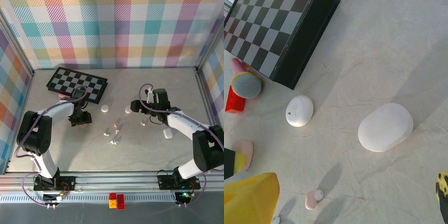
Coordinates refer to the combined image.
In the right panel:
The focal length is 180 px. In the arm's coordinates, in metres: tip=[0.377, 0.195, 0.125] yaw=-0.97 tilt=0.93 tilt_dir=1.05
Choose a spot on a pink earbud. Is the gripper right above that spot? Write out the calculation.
Pink earbud: at (313, 199)
Going straight down, the gripper lands at: (412, 180)
Error right in the image ≈ -0.123 m
Error up in the image ≈ -0.022 m
Image right, in the arm's axes = (cos(yaw), sin(yaw)) = (cos(-0.97), sin(-0.97)) = (0.565, -0.825)
Image up, in the arm's axes = (-sin(yaw), cos(yaw)) = (0.825, 0.565)
Move = error right * image right + error up * image up = -0.123 * (0.565, -0.825) + (-0.022) * (0.825, 0.565) = (-0.088, 0.089) m
Goal = tip + move = (0.377, 0.195) + (-0.088, 0.089) = (0.289, 0.284) m
Distance to move = sqrt((-0.088)^2 + 0.089^2) = 0.125 m
Lined up (within 0.02 m)? 0.125 >= 0.02, so no
